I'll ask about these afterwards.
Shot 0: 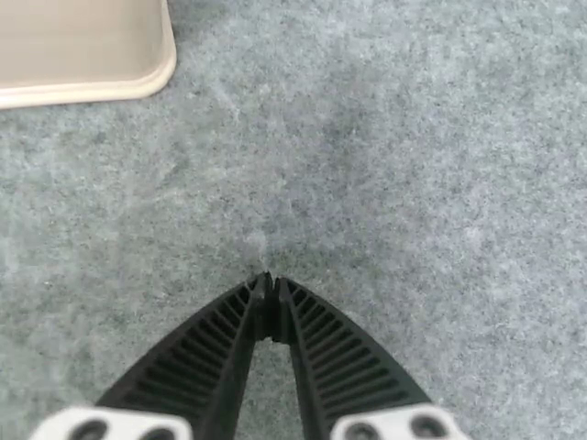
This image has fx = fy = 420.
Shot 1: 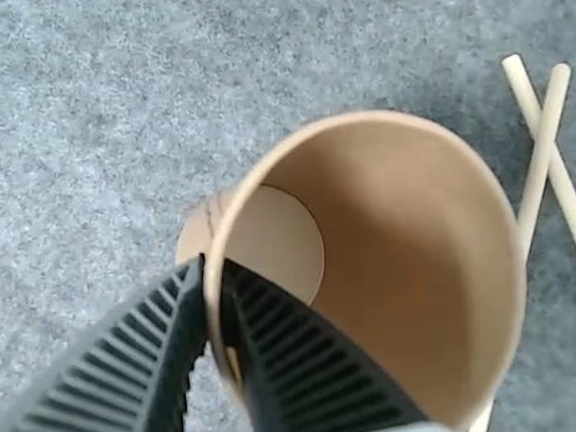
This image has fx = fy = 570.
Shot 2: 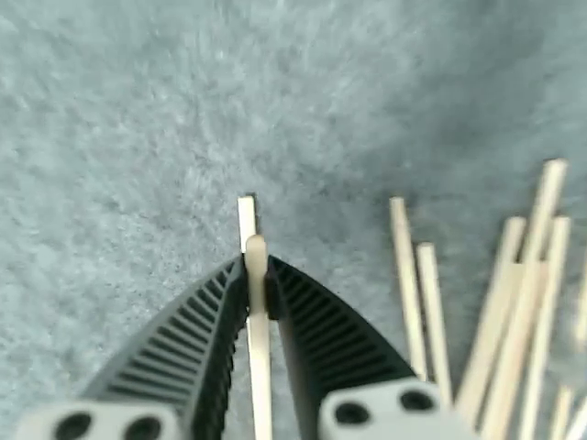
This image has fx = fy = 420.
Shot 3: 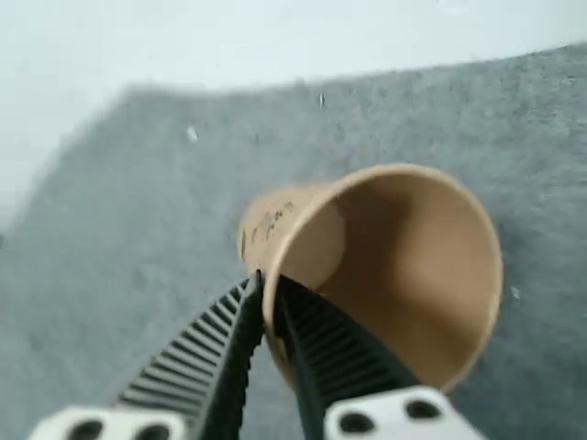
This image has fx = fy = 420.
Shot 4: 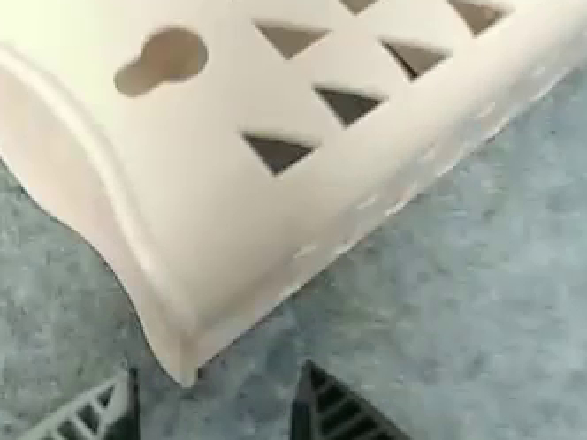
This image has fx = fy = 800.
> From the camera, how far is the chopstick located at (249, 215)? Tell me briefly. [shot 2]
I'd estimate 15.9 cm.
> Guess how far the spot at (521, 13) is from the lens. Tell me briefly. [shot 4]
Looks like 15.2 cm.
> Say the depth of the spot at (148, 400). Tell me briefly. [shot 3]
Depth: 8.1 cm.
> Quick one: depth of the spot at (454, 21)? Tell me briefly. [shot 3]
Depth: 24.2 cm.
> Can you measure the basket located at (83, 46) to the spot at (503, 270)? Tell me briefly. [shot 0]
I get 16.7 cm.
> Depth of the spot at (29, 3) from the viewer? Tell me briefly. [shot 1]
Its depth is about 17.7 cm.
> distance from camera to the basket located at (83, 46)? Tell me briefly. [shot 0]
Around 12.6 cm.
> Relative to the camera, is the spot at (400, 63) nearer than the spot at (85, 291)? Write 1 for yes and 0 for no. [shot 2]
1
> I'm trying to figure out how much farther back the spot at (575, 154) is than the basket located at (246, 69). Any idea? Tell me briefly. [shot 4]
Estimated 5.3 cm.
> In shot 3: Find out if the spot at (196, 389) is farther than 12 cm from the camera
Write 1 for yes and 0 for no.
0
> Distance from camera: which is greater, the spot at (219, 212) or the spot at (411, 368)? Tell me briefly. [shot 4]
The farther one is the spot at (411, 368).
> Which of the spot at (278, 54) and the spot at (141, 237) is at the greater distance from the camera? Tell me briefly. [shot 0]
I'd go with the spot at (278, 54).
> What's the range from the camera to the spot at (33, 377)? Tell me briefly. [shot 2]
I'd say 19.0 cm.
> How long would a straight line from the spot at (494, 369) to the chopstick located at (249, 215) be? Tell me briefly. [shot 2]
My estimate is 13.0 cm.
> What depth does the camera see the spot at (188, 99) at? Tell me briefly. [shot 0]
Approximately 15.4 cm.
